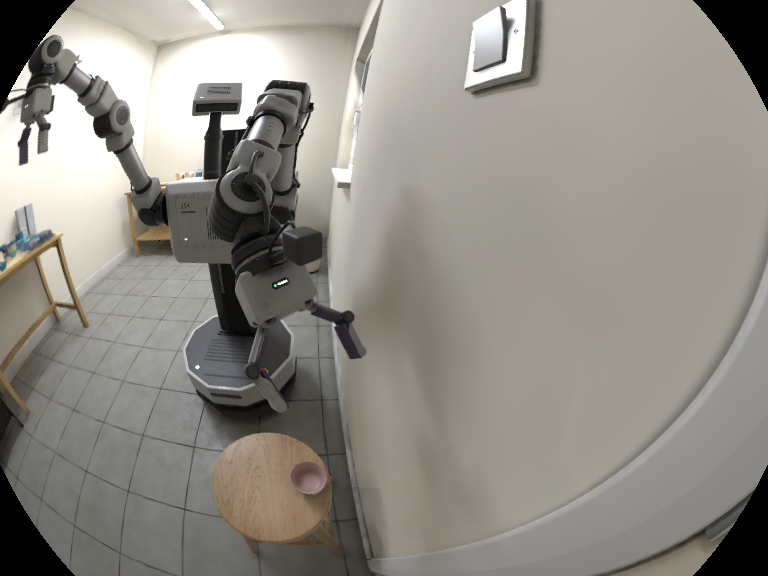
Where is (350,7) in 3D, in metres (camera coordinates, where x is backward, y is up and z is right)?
(-1.332, 2.659, -0.318)

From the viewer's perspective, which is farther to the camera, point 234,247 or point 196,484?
point 196,484

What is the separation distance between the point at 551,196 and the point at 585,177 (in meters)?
0.026

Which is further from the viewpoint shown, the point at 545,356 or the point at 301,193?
the point at 301,193

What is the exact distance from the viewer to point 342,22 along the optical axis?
163.1 centimetres

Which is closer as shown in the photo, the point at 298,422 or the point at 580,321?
the point at 580,321

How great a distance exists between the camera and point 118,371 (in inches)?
33.24

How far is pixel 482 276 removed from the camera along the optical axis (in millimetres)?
185

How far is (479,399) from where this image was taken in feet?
0.580

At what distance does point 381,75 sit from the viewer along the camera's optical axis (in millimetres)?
564

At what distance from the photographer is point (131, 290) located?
1476mm

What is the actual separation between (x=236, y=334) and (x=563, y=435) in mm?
1263

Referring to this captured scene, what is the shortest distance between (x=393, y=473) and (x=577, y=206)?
458 mm

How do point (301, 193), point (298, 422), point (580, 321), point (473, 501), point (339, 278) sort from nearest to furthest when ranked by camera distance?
point (580, 321) → point (473, 501) → point (298, 422) → point (339, 278) → point (301, 193)

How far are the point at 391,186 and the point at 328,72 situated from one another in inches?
110.09

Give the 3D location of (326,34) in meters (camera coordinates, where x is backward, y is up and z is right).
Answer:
(-1.780, 2.830, -0.642)

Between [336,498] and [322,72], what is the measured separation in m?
3.469

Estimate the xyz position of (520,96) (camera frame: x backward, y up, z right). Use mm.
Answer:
(-125, 135, 96)

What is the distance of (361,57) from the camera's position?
1537mm

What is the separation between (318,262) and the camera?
2.302 metres

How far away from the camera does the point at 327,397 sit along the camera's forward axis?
3.819 feet

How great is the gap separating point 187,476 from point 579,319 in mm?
1259

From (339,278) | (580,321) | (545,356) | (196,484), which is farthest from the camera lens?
(339,278)
